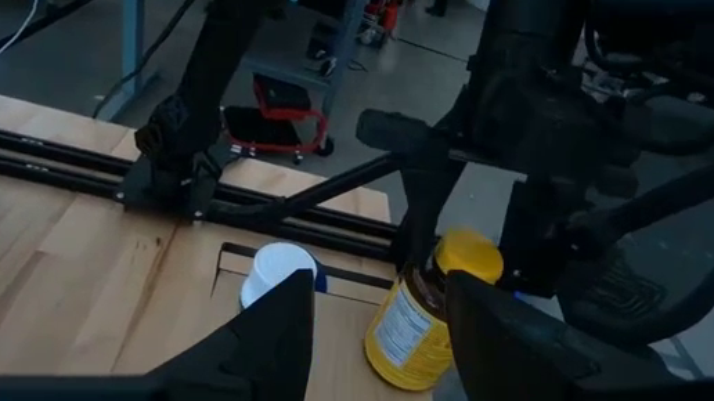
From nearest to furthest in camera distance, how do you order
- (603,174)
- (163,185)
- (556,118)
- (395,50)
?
(556,118) → (603,174) → (163,185) → (395,50)

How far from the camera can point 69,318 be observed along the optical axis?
1.553 feet

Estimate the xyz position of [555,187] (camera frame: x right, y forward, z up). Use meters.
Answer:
(0.125, 0.287, 0.008)

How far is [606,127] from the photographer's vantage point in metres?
0.238

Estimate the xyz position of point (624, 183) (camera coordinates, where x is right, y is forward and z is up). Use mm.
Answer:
(169, 287, 11)

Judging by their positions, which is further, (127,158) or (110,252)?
(127,158)

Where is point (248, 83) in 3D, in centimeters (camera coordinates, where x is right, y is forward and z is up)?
(-67.7, 279.3, 72.6)

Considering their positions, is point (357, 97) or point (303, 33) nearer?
point (303, 33)

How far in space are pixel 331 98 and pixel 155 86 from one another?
1019 mm

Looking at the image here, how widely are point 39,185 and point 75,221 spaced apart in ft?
0.287

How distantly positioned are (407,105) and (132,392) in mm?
3448

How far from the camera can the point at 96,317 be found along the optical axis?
1.591ft

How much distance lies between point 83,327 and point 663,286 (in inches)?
44.59

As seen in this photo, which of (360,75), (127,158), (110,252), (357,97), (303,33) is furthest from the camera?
(360,75)

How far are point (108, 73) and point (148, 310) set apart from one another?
2.481 metres

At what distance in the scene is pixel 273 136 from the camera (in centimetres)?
235.4

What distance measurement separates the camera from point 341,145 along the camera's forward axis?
2642 mm

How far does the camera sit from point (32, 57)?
242.7 cm

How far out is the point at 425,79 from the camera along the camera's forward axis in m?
3.956

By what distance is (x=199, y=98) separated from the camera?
1.713 feet

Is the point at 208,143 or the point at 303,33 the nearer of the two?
the point at 208,143

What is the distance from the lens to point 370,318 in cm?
41.6

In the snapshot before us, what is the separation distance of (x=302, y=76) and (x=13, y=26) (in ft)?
5.833
